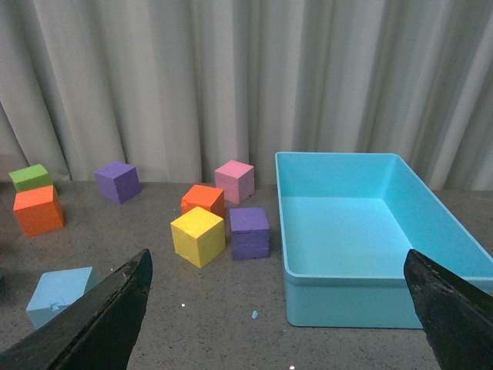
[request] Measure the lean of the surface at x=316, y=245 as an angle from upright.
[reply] 89°
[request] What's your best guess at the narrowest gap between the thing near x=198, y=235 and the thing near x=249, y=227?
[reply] 10 millimetres
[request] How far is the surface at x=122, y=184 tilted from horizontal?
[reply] 89°
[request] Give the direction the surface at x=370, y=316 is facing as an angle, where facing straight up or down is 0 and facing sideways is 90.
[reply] 83°
